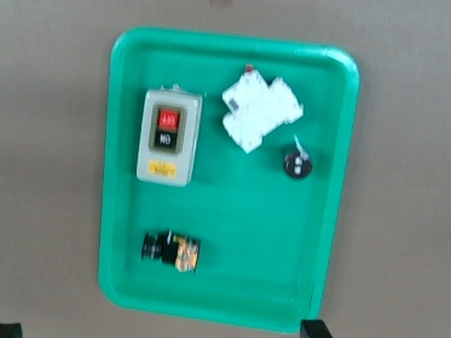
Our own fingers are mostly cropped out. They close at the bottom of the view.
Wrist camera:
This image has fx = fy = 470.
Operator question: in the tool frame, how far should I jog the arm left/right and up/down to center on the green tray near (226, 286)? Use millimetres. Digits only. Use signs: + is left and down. -50, 136
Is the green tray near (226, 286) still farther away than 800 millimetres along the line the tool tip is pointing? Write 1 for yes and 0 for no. 0
